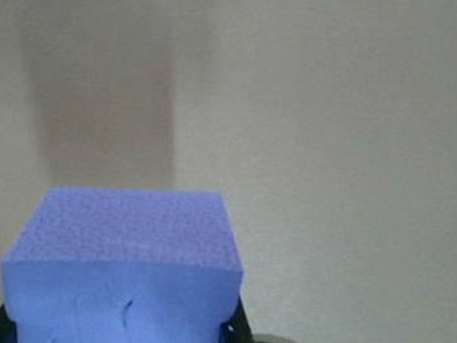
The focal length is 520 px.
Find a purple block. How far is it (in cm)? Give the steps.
Location: (122, 278)
Edge pixels: (10, 316), (229, 316)
Size in the image = 229 − 10 = 219 px
Physical size ≈ 5.6 cm
Distance from the camera = focal length × physical size ÷ size in the image = 520 × 5.6 ÷ 219 = 13.3 cm
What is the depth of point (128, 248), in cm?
13.3
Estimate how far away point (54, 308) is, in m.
0.13
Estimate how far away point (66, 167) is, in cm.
26.9
